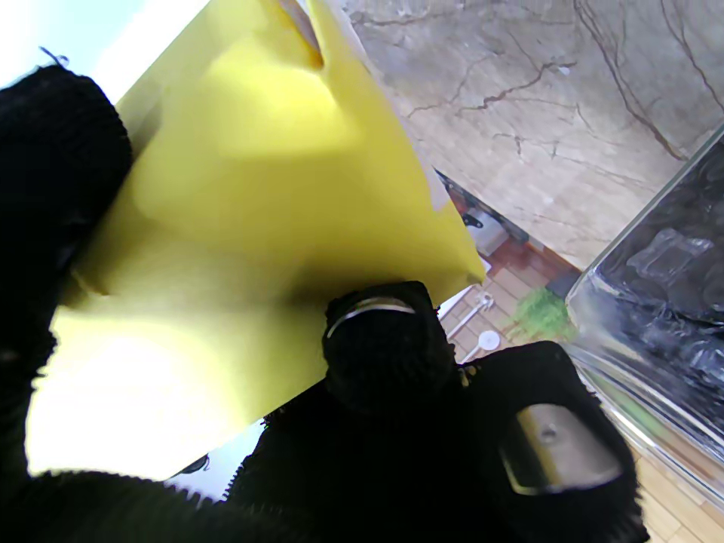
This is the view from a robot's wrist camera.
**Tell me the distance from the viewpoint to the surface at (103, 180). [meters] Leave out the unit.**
0.099

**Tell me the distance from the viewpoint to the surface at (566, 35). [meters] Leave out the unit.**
0.223

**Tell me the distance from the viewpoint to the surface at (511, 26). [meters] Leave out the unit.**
0.252

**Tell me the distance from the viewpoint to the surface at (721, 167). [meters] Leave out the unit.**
0.125

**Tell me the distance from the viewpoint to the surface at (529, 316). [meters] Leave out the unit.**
0.598

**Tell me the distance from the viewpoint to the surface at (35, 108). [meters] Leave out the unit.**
0.089

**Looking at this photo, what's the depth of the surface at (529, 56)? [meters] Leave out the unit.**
0.259

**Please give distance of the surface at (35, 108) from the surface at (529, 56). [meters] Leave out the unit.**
0.263

